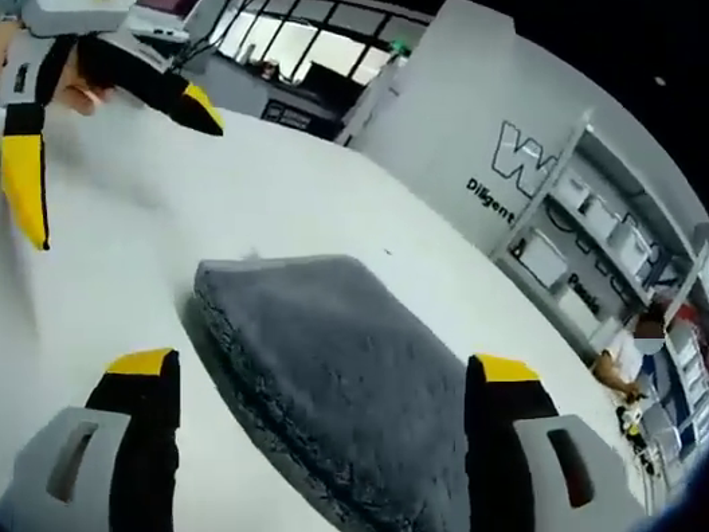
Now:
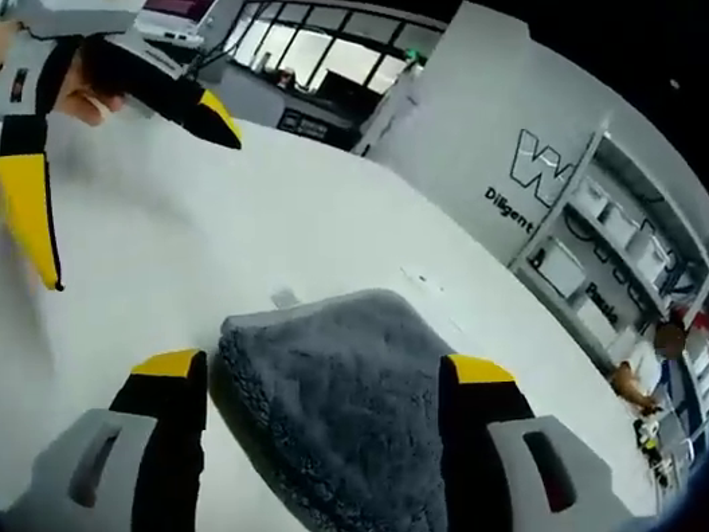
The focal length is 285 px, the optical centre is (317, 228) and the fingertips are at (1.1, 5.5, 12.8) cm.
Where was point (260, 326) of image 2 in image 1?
[230, 271]
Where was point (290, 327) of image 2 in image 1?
[258, 275]
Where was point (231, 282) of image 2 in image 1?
[206, 244]
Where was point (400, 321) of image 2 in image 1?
[361, 284]
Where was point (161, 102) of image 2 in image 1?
[149, 94]
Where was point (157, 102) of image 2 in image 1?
[145, 94]
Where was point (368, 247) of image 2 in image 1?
[338, 223]
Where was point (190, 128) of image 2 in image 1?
[174, 117]
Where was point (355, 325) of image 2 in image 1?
[317, 282]
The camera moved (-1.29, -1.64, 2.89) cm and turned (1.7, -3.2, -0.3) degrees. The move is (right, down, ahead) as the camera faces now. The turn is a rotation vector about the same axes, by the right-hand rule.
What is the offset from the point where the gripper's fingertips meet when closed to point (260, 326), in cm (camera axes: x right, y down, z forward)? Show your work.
In image 1: (230, 271)
Lens distortion: small
Corrected for the turn = (230, 271) rotated by (-1.7, 3.2, 0.3) degrees = (247, 279)
Shift in y = 279 - 326 = -47 px
Pixels from centre = 279 - 228 = 51 px
Depth = (focal length * move down - pixels from centre * move ahead) / shift = (285 * (-1.64) - 51 * 2.89) / (-47) = (-467.4 - 147.39) / (-47) = -614.79 / (-47) = 13.1 cm
Right of the camera ~ -2.8 cm
Down from the camera ~ 4.8 cm
From the fingertips = (right, down, depth) - fingertips = (-2.8, 4.8, 13.1) - (1.1, 5.5, 12.8) = (-3.9, -0.7, 0.3) cm
Between the fingers? maybe
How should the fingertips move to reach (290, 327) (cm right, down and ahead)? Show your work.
In image 1: (258, 275)
Lens distortion: small
Corrected for the turn = (258, 275) rotated by (-1.7, 3.2, 0.3) degrees = (274, 283)
Shift in y = 283 - 327 = -44 px
Pixels from centre = 283 - 228 = 55 px
Depth = (focal length * move down - pixels from centre * move ahead) / shift = (285 * (-1.64) - 55 * 2.89) / (-44) = (-467.4 - 158.95) / (-44) = -626.35 / (-44) = 14.2 cm
Right of the camera ~ -1.4 cm
Down from the camera ~ 5.1 cm
From the fingertips = (right, down, depth) - fingertips = (-1.4, 5.1, 14.2) - (1.1, 5.5, 12.8) = (-2.5, -0.4, 1.4) cm
Between the fingers? maybe
